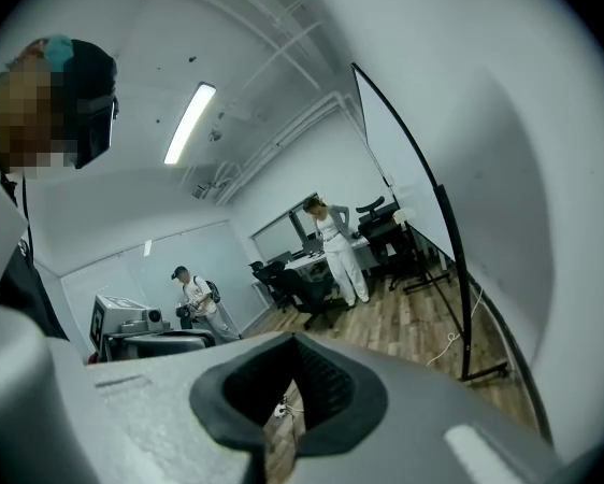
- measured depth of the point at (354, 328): 1.67 m.
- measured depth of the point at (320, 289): 1.99 m.
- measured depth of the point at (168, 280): 2.38 m.
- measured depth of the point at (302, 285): 1.82 m.
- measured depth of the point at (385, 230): 1.79 m.
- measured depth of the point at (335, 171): 2.70 m.
